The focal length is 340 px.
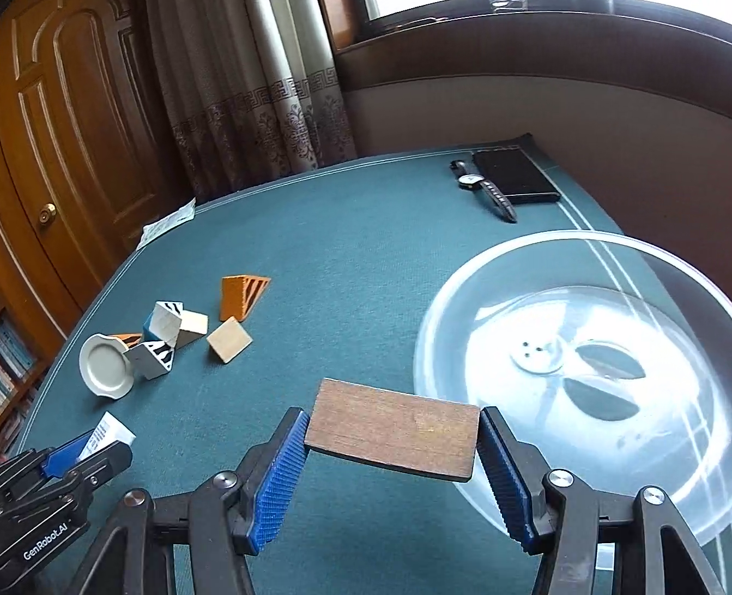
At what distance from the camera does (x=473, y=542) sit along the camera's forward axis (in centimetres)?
11.7

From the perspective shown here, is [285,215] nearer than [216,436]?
No

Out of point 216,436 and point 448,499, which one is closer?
point 448,499

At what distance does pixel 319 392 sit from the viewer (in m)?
0.118

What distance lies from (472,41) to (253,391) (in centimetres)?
59.1

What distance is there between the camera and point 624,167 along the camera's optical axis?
1.198ft

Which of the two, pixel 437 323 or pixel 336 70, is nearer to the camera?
pixel 437 323

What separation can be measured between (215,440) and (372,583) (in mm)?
140

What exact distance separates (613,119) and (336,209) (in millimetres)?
426

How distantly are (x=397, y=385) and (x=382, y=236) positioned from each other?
0.178 metres

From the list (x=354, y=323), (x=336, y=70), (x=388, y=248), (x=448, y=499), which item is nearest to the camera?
(x=448, y=499)

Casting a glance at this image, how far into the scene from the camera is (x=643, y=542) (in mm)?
38

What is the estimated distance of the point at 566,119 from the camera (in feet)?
1.310

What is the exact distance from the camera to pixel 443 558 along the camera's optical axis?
116 mm

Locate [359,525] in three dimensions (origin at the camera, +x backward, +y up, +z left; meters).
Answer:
(-0.138, -0.112, 0.006)

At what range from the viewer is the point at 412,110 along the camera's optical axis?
2.004ft

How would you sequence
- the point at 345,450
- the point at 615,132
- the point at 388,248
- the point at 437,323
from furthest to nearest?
1. the point at 615,132
2. the point at 388,248
3. the point at 437,323
4. the point at 345,450

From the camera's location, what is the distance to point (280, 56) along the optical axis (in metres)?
0.602

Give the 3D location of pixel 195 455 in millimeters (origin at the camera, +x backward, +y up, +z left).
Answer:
(-192, -105, 121)

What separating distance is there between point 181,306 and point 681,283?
17.32 inches

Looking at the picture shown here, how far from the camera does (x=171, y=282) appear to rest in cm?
40.1

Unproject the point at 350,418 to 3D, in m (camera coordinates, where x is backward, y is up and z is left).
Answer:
(-0.111, -0.041, 0.006)

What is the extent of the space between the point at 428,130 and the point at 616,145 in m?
0.367
